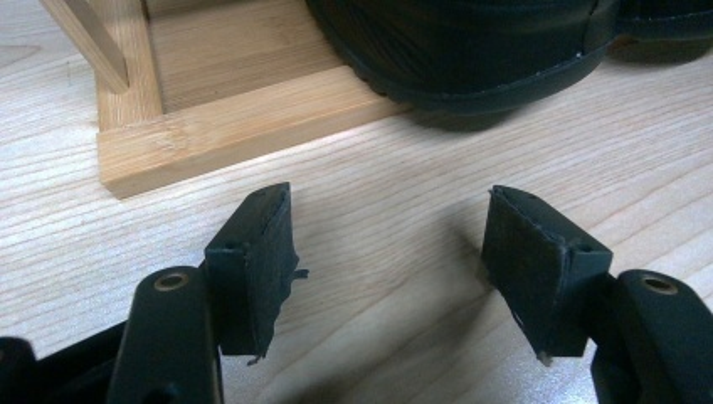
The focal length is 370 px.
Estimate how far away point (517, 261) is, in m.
0.078
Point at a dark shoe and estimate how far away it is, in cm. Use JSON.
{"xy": [461, 56], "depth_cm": 9.5}
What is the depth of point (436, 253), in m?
0.107
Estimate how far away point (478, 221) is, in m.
0.113
